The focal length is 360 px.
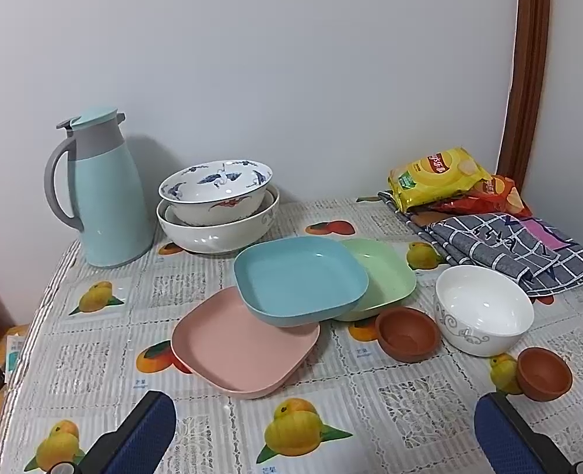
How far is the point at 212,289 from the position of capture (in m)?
0.47

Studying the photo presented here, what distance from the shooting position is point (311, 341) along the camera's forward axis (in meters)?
0.37

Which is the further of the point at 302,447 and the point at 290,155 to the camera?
the point at 290,155

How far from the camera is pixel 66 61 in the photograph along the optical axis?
19.35 inches

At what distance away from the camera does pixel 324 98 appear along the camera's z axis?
0.64 meters

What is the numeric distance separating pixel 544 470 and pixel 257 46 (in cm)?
65.8

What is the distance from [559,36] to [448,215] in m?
0.52

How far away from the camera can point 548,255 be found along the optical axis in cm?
47.8

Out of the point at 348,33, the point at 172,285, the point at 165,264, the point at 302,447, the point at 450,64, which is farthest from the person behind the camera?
the point at 450,64

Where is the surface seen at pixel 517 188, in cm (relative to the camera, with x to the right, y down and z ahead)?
(55.5, -14.2, 76.5)

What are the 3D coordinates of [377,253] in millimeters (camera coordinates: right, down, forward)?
(123, 22, 505)

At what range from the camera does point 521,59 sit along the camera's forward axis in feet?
2.07

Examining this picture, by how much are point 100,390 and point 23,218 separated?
0.48 metres

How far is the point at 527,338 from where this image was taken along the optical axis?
1.213 feet

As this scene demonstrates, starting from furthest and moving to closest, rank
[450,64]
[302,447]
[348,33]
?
1. [450,64]
2. [348,33]
3. [302,447]

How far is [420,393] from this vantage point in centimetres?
31.9

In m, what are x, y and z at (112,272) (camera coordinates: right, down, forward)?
(-0.284, 0.046, 0.515)

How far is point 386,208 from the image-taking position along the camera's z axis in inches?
26.89

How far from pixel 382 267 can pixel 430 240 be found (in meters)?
0.12

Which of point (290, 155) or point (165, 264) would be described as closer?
point (165, 264)

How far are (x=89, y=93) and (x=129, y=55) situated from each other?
9.5cm

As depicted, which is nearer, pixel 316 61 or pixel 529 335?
pixel 529 335

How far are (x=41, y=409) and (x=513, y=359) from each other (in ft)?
1.81
